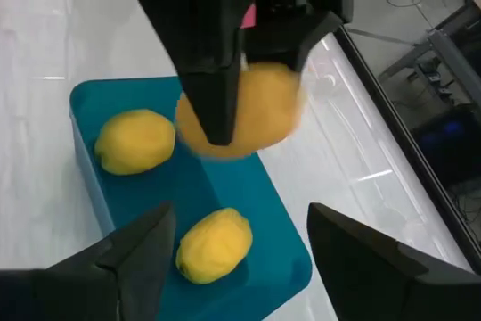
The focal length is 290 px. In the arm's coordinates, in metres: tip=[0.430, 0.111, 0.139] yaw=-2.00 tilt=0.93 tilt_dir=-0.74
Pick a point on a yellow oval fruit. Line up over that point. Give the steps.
Yellow oval fruit: at (267, 114)
Spot straight below the gripper: (159, 269)
Error right in the picture ≈ 0.012 m
Error up in the picture ≈ 0.047 m
Picture right, in the arm's axes = (cos(yaw), sin(yaw)) = (cos(-2.00), sin(-2.00)) = (-0.416, -0.909)
Picture up, in the arm's axes = (-sin(yaw), cos(yaw)) = (0.909, -0.416)
Move = error right * picture right + error up * picture up = 0.012 * (-0.416, -0.909) + 0.047 * (0.909, -0.416) = (0.038, -0.030) m
Goal = tip + move = (0.430, 0.111) + (0.038, -0.030) = (0.468, 0.081) m
Length of the move = sqrt(0.038^2 + (-0.030)^2) = 0.048 m
Lined up already (within 0.02 m)? 0.048 >= 0.02, so no
